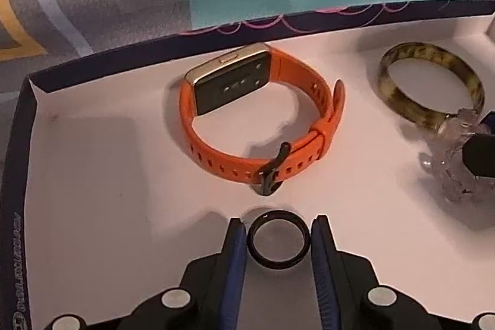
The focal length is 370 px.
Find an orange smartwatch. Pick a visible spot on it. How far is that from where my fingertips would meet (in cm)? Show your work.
Where the fingertips would meet: at (275, 230), depth ≈ 13.1 cm
Orange smartwatch: at (221, 80), depth ≈ 15.8 cm
Ahead = object depth - fingertip depth = 15.8 - 13.1 = 2.7 cm
Right of the fingertips ≈ -2.3 cm
Down from the fingertips ≈ -5.9 cm
Distance = √(ahead² + right² + down²) = √(2.7² + (-2.3)² + (-5.9)²) = 6.9 cm
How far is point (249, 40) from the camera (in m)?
0.174
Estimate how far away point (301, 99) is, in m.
0.176
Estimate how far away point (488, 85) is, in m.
0.194
